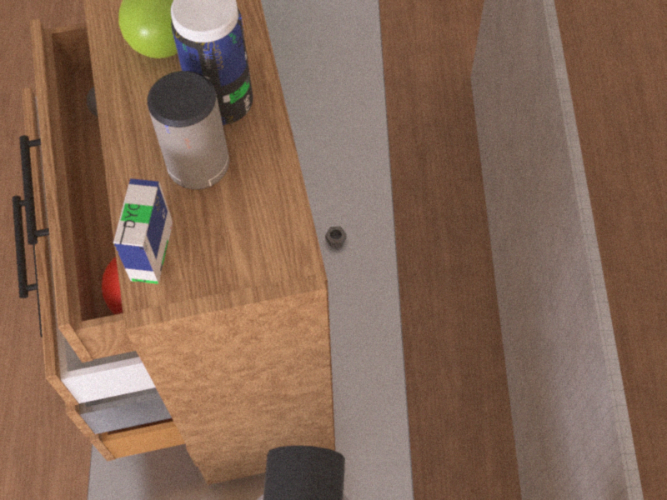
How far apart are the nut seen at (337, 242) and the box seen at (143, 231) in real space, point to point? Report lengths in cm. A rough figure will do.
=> 79 centimetres.
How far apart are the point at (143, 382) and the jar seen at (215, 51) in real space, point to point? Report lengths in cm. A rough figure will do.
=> 42 centimetres.
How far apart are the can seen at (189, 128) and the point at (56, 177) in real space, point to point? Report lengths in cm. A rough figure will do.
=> 22 centimetres.
